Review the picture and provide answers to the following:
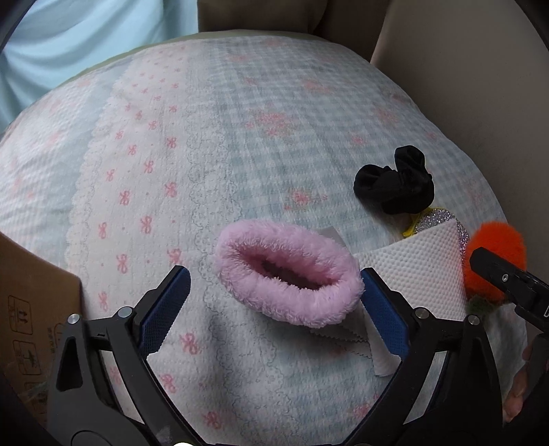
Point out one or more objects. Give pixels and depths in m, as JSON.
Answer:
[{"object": "white paper towel", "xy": [412, 264], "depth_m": 0.133}]

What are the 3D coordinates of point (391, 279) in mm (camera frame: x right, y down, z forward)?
(87, 53, 135)

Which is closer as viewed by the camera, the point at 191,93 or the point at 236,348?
the point at 236,348

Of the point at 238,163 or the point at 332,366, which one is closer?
the point at 332,366

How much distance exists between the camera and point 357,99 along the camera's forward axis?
0.861 ft

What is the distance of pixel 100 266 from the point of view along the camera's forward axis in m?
0.12

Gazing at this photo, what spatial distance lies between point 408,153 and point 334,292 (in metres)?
0.14

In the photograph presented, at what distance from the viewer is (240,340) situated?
0.377ft

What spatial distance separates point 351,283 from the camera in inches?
3.39

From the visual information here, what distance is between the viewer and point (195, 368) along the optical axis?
10.0 centimetres

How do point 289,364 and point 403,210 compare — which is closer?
point 289,364

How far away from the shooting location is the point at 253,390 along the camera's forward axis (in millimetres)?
97

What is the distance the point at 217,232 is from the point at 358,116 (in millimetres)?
221

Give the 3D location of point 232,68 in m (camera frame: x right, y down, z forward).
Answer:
(-0.069, -0.223, 0.274)

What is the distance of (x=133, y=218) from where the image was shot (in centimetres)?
14.6

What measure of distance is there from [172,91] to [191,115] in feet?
0.25

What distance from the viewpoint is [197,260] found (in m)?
0.14

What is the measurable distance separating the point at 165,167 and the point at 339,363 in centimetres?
21.2
